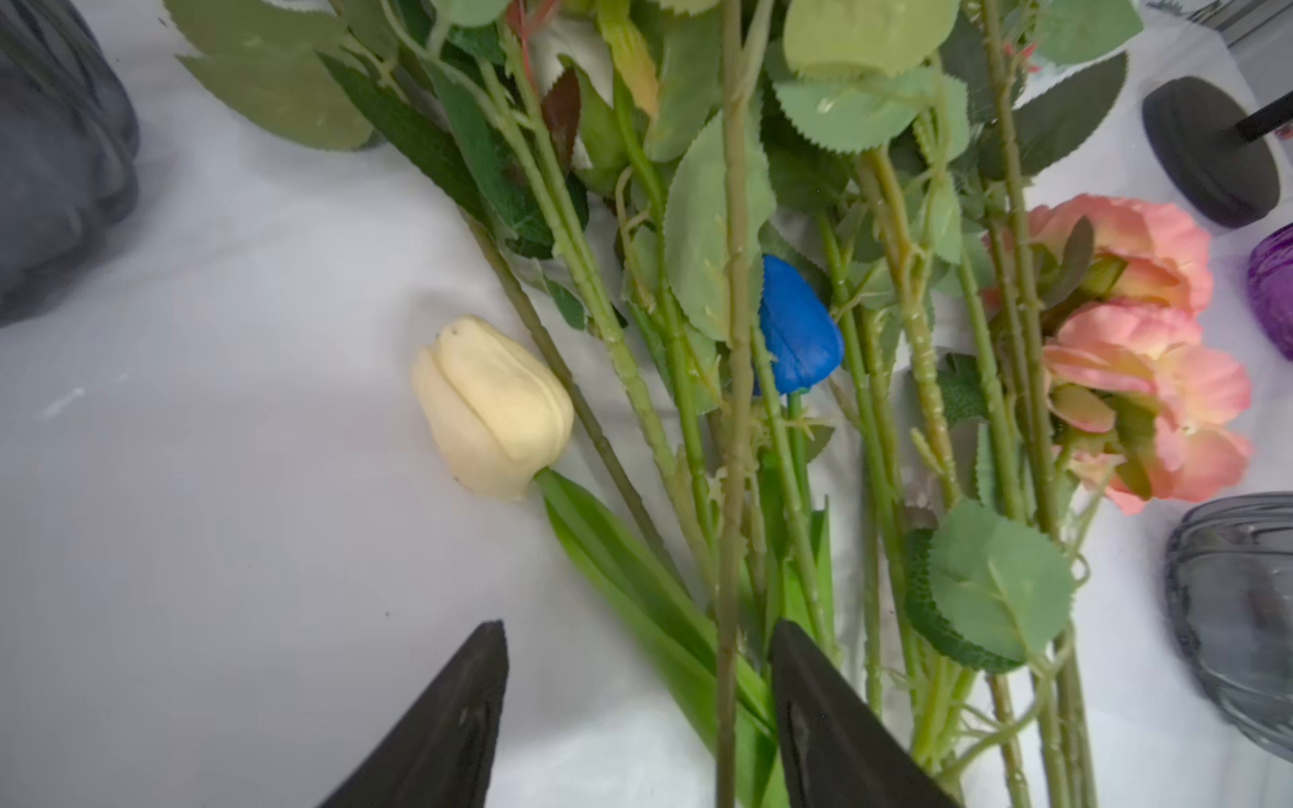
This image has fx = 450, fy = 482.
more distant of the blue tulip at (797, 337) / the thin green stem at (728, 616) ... the blue tulip
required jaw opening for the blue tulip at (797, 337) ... 0.020 metres
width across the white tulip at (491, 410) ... 0.038 metres
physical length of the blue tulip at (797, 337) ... 0.036 metres
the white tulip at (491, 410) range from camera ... 0.100 metres
